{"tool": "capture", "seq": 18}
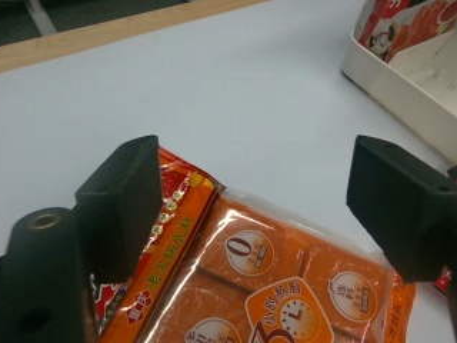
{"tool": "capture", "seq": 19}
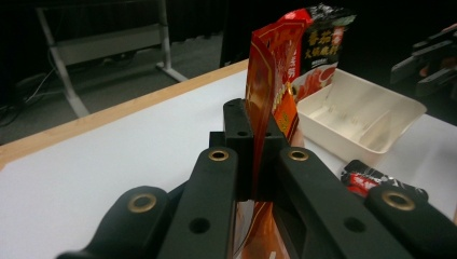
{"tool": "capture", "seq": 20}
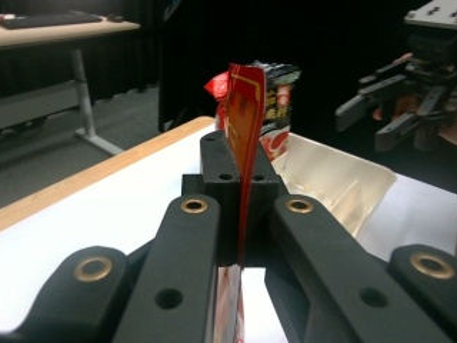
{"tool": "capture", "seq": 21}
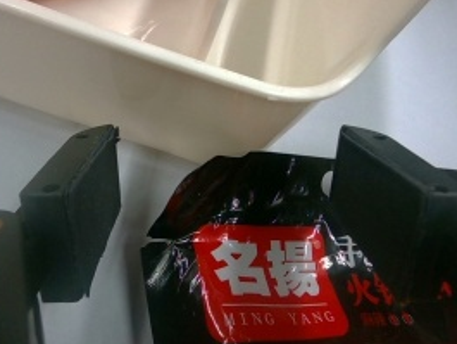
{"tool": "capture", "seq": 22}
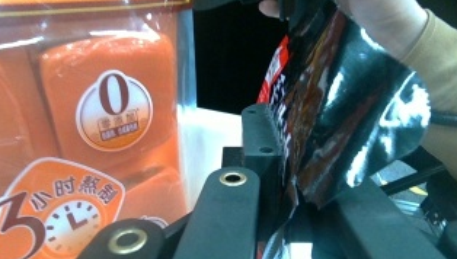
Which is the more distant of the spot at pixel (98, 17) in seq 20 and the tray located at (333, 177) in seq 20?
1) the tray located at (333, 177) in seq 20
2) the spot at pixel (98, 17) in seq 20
2
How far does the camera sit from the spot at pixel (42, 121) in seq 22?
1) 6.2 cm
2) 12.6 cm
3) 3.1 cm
2
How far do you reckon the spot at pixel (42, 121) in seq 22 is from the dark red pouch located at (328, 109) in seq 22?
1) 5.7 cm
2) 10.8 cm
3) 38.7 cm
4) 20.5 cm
2
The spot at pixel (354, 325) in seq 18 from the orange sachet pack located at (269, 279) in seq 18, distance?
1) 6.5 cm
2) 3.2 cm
1
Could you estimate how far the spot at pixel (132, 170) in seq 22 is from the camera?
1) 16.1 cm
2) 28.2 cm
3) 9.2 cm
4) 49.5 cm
1
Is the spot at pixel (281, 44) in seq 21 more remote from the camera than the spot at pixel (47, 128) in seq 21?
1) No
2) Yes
2
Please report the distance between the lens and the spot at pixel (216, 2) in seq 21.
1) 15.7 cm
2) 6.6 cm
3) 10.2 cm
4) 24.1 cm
1
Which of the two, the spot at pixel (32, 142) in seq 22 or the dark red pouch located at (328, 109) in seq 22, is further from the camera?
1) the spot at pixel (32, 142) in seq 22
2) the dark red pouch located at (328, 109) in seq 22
1
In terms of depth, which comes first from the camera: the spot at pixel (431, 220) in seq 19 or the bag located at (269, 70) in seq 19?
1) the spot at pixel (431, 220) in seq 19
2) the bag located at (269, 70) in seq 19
1
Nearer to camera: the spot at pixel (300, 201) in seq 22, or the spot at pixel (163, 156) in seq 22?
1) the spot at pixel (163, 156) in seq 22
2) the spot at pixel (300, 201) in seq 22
2
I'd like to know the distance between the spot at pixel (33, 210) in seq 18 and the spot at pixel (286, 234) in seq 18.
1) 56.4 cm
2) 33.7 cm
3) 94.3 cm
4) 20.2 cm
4
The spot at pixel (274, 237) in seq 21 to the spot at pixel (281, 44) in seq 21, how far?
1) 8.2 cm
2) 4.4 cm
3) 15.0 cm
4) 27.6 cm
1
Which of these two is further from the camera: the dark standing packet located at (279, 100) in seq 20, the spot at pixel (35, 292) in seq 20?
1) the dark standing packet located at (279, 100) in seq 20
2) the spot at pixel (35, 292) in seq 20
1
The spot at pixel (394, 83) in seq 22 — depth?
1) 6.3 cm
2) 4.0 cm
1
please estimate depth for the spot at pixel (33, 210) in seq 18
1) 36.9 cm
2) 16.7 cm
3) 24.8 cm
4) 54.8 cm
3
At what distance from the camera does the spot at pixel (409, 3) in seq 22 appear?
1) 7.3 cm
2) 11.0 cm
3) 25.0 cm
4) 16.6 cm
3
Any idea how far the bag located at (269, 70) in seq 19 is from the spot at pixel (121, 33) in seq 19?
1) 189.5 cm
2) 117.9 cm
1
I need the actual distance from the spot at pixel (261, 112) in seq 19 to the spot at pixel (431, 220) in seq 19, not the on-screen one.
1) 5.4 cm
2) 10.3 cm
1
